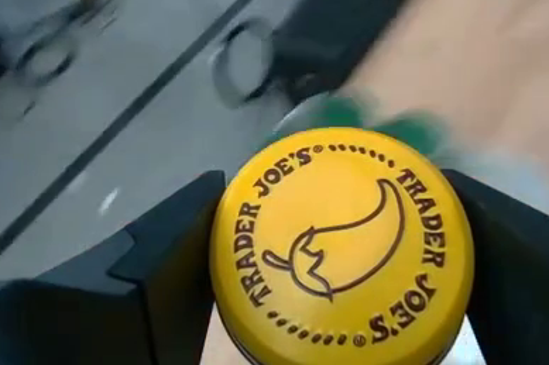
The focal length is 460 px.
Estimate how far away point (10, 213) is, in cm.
160.8
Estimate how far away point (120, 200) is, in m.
1.53
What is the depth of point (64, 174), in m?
1.68
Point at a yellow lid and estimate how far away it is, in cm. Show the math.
Location: (342, 238)
Endpoints: (212, 248), (471, 246)
Size in the image = √((471 - 212)² + (248 - 246)²) = 259 px
True size ≈ 4.4 cm
Depth = focal length · true size / size in the image = 460 · 4.4 / 259 = 7.8 cm
